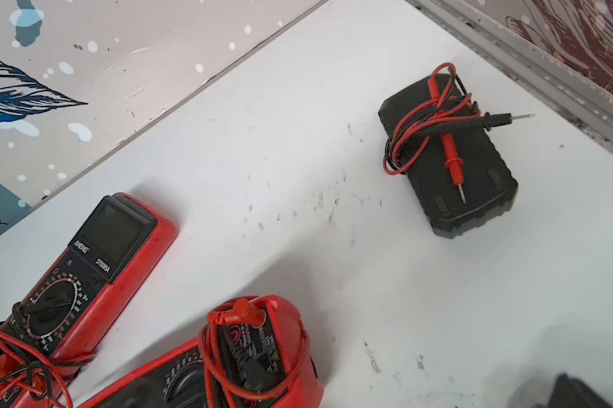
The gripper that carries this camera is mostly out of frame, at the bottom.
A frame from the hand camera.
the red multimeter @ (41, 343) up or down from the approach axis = down
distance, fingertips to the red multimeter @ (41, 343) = 36 centimetres
